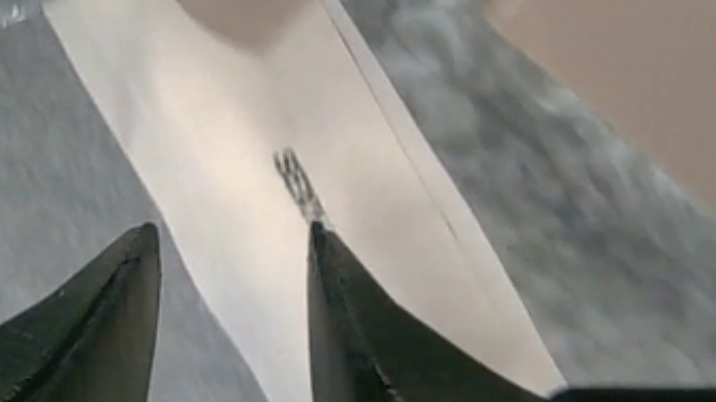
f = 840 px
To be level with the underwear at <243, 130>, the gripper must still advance 8.4 cm.
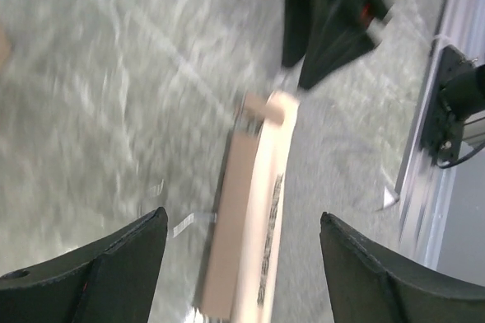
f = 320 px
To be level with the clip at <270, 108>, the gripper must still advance 22.5 cm.
